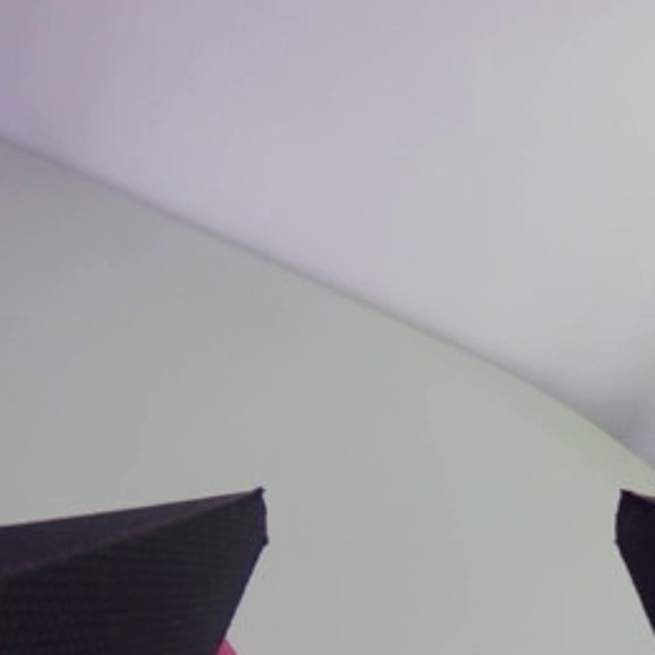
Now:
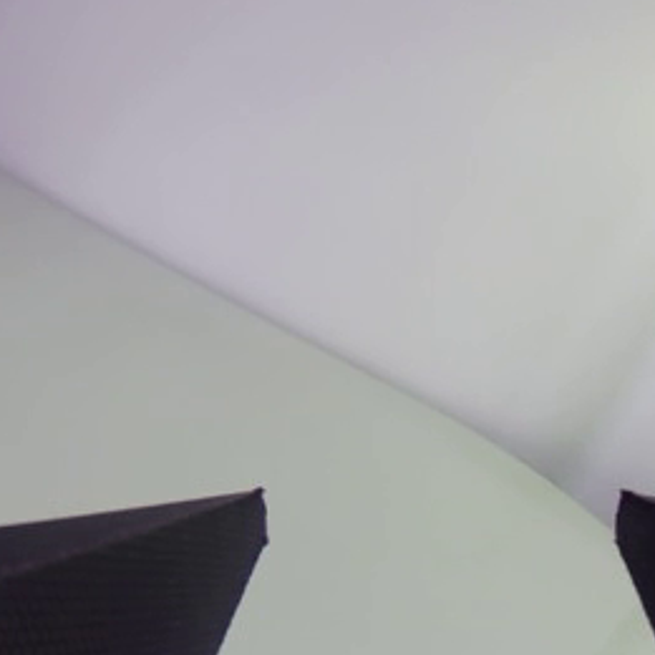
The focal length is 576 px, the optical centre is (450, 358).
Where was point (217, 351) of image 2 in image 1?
[280, 329]
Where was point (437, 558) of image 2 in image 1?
[499, 533]
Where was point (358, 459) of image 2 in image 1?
[423, 434]
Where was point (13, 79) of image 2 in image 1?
[53, 71]
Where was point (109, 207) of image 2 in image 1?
[163, 188]
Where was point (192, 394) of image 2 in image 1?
[255, 378]
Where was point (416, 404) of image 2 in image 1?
[482, 369]
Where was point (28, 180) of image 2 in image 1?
[80, 167]
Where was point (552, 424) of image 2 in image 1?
[619, 385]
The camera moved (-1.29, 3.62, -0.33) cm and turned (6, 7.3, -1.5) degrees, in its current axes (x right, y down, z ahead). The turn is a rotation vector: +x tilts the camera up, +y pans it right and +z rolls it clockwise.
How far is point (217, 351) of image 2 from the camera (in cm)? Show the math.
Match in image 1: (280, 329)
Lens distortion: too large to triangulate
Estimated depth ~ 63.5 cm
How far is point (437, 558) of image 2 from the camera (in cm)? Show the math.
Match in image 1: (499, 533)
Lens distortion: too large to triangulate
Estimated depth ~ 51.1 cm
